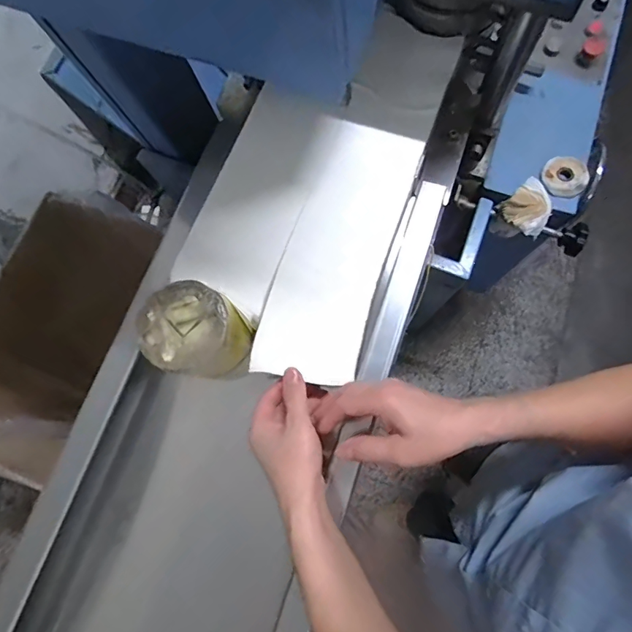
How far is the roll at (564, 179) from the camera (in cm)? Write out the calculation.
Opposite edges: (540, 177), (589, 177)
Real size ≈ 8.4 cm
Apparent size = 589 − 540 = 49 px
Focal length ≈ 430 px
Depth = focal length × real size / apparent size = 430 × 8.4 / 49 = 73.7 cm
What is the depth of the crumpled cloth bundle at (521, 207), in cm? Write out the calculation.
Opposite edges: (506, 223), (545, 187)
Real size ≈ 8.8 cm
Apparent size = √((545 − 506)² + (223 − 187)²) = 53 px
Depth = focal length × real size / apparent size = 430 × 8.8 / 53 = 71.4 cm
